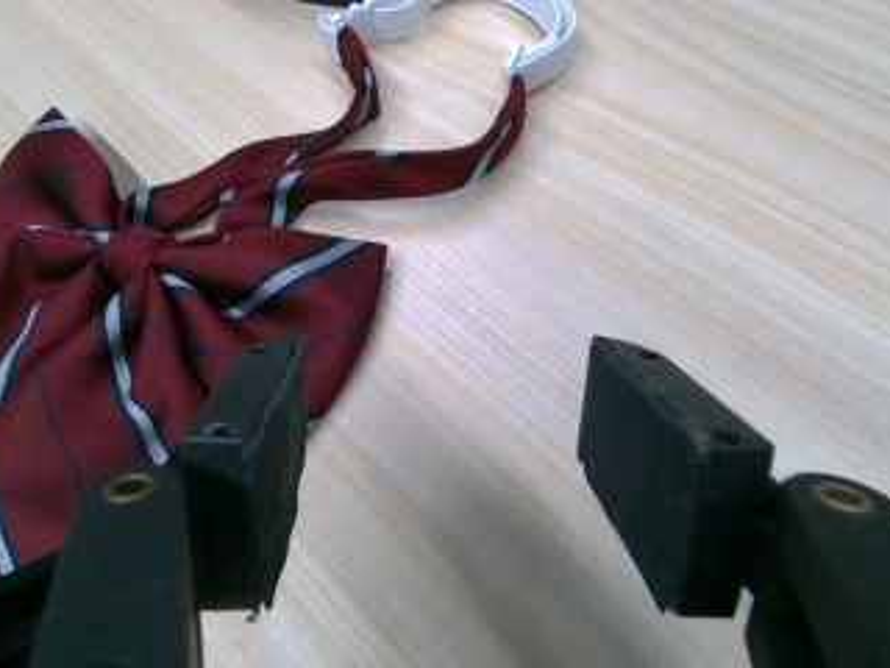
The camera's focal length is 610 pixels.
distance from camera to the central knot @ (134, 243) = 16 cm.
distance between the white strap @ (543, 59) and the central knot @ (134, 243) = 13 cm.
the white strap @ (543, 59) depth from viewpoint = 18 cm.
